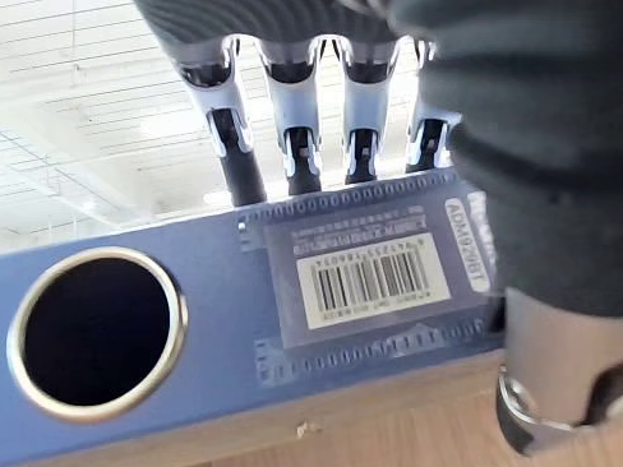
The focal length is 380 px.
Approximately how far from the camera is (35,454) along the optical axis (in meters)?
0.095

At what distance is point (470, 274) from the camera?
0.104m

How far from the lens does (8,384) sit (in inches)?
3.91

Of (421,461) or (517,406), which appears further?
(421,461)

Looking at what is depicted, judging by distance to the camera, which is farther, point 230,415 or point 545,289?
point 230,415

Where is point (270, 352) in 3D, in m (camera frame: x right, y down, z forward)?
(-0.010, 0.030, 0.100)

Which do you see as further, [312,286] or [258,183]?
[258,183]

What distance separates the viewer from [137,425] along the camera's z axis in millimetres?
96

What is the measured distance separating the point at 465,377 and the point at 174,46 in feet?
0.359

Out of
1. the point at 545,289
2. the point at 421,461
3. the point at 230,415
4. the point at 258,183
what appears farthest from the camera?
the point at 421,461

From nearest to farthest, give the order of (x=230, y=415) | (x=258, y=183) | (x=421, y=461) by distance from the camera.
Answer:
(x=230, y=415) < (x=258, y=183) < (x=421, y=461)

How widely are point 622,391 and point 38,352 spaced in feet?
0.408

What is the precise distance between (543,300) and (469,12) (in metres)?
0.045

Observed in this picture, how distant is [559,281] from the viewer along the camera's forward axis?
0.056 meters

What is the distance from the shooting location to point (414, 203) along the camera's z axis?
110mm

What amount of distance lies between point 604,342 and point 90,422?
0.109m

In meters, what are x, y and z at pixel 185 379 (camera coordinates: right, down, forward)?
(-0.031, 0.036, 0.099)

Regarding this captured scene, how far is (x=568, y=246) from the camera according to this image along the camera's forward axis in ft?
0.172

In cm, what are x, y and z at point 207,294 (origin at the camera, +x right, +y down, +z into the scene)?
(-2.7, 1.6, 10.6)

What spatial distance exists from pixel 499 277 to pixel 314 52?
0.246 feet

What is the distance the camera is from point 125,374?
114mm

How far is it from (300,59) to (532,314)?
0.080m

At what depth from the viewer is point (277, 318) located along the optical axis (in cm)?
10.3
